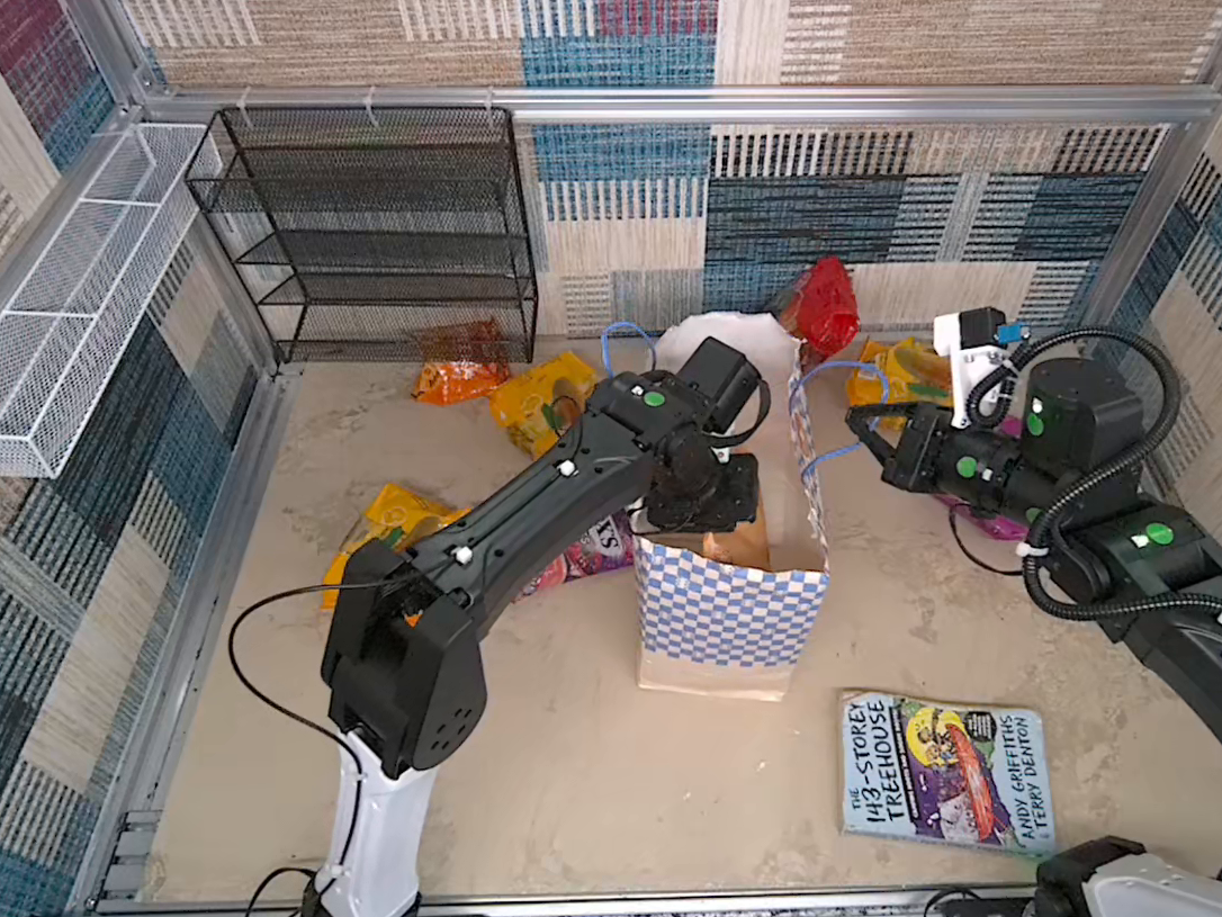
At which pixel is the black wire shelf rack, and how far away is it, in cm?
(418, 216), 111.0 cm
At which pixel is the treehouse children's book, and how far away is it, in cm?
(934, 771), 82.9 cm
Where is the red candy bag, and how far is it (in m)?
(826, 305), 1.103 m
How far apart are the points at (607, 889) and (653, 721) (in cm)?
16.2
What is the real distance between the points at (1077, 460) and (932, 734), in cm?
41.3
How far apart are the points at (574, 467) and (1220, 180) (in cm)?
89.0
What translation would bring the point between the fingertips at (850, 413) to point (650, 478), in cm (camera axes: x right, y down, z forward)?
-17.2, 4.9, -10.5
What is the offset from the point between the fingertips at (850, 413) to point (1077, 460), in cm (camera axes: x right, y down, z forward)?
10.3, 3.3, -18.3
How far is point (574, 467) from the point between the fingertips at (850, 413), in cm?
27.5
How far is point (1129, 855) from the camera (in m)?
0.67
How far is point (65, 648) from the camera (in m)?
0.83
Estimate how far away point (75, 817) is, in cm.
83.9
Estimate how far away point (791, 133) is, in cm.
103.8
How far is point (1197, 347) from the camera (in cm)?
104.6
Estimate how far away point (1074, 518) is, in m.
0.55
